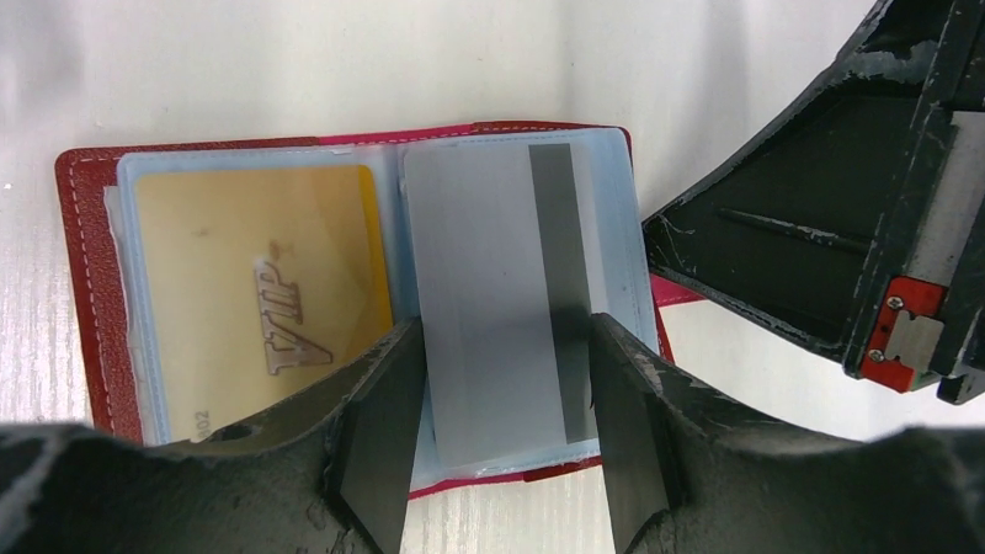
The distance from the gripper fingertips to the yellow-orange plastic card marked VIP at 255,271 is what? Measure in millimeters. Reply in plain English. Distance from the claw tips to the yellow-orange plastic card marked VIP at 255,271 is estimated at 66 mm.
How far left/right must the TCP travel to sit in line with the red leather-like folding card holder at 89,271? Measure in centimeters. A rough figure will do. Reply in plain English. The lateral shift required before the jaws line up with the red leather-like folding card holder at 89,271 is 10 cm to the left.
